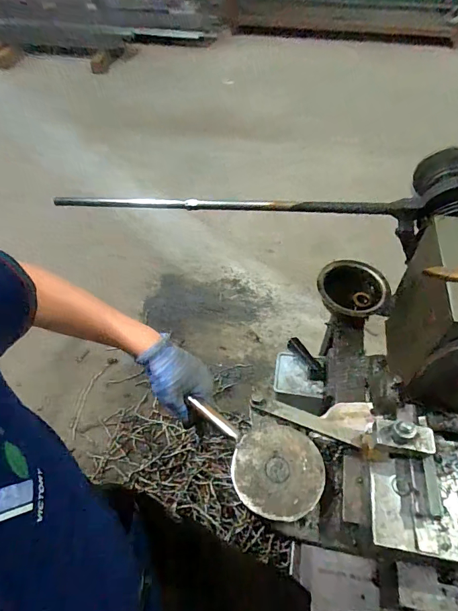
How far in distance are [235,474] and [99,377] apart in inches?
46.37

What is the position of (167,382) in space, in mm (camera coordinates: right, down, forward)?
(-75, 94, 483)

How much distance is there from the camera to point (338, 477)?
44.7 cm

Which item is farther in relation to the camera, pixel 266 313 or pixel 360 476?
pixel 266 313

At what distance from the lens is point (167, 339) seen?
512mm

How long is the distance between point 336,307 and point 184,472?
30.83 inches

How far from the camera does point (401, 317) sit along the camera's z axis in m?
0.64

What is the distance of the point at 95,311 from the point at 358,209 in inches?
17.52

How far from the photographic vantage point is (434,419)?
53.9 cm

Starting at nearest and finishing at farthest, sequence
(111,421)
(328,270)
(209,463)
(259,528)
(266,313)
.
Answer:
(328,270) → (259,528) → (209,463) → (111,421) → (266,313)

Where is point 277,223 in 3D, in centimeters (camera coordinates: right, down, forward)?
(21.6, -36.5, 175.9)

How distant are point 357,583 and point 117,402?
1.14 m

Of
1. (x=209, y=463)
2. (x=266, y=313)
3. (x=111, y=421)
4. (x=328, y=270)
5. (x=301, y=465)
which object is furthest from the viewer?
(x=266, y=313)

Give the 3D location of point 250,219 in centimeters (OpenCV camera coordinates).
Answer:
(9.5, -38.3, 177.0)

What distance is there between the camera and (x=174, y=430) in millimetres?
1345

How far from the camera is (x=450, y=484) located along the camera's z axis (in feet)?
1.29

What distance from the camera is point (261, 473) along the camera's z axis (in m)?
0.43

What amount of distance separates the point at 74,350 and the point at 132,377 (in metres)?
0.25

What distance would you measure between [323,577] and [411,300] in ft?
1.32

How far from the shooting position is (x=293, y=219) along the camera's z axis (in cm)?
172.1

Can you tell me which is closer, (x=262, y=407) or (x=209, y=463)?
(x=262, y=407)

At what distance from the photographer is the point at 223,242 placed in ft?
6.29

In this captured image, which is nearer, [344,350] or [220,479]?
[344,350]
